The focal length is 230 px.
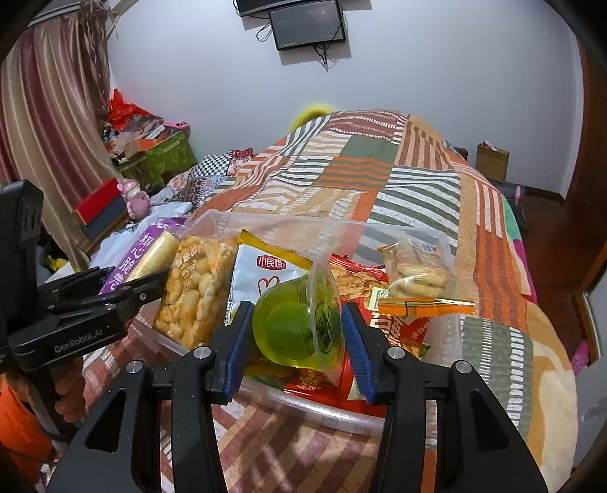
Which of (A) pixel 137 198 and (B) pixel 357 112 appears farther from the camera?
(A) pixel 137 198

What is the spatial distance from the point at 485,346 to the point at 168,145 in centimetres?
176.3

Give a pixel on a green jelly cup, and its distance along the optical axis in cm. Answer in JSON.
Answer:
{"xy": [292, 325], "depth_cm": 10.0}

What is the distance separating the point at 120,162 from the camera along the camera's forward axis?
3.921 feet

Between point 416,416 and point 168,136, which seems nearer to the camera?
point 416,416

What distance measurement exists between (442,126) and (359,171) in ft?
4.043

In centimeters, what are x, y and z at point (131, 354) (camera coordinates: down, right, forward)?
(11.6, -18.6, 19.6)

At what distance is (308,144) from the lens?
0.471 metres

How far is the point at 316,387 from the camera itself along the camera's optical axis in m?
0.109

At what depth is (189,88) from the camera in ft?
4.038

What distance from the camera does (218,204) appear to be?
0.418 m

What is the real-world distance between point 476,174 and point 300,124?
121.9cm

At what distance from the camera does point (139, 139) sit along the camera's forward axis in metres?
1.100

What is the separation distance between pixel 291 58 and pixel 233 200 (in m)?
1.212

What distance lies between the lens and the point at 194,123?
1429mm

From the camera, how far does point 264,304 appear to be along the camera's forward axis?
10.8 cm

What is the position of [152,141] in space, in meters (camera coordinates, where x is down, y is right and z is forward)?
(-0.719, -0.938, 1.194)

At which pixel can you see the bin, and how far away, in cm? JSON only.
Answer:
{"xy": [341, 413], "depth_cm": 8.3}

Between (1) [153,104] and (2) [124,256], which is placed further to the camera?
(1) [153,104]

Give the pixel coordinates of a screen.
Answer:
(307, 22)

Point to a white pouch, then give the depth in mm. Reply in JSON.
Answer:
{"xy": [262, 276], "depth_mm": 135}

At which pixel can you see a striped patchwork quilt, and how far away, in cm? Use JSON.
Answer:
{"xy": [364, 175], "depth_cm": 35.8}
